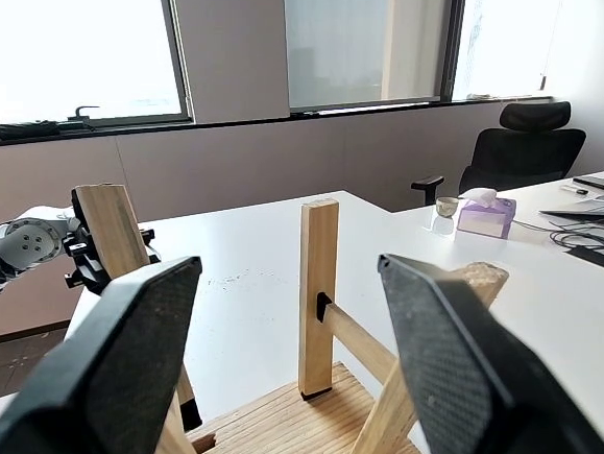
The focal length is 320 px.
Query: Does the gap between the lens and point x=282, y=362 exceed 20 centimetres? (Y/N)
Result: Y.
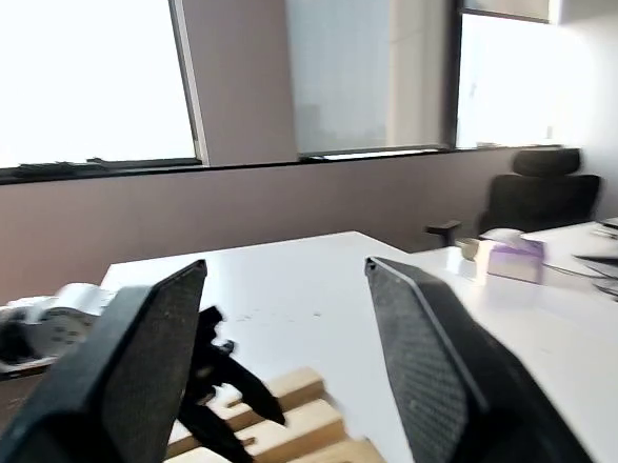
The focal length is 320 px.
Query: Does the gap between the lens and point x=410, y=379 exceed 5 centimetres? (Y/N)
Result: Y.
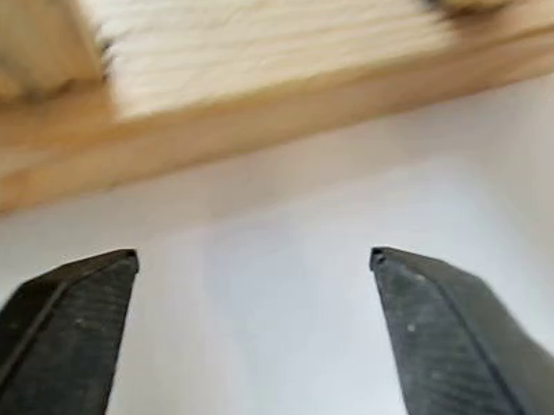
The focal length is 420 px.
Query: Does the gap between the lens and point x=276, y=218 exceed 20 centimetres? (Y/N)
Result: N.
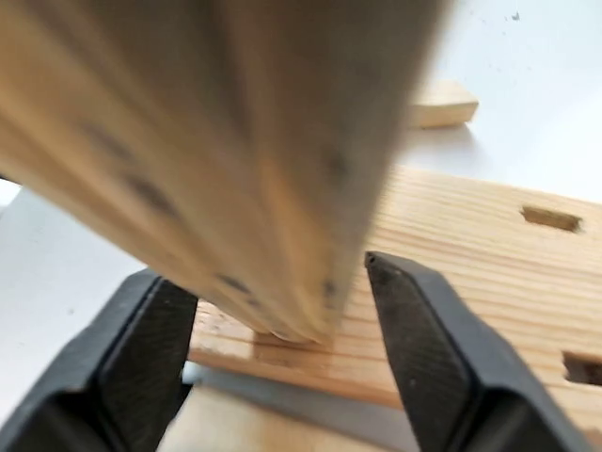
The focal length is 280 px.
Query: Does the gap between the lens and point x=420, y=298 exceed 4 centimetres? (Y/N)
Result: Y.
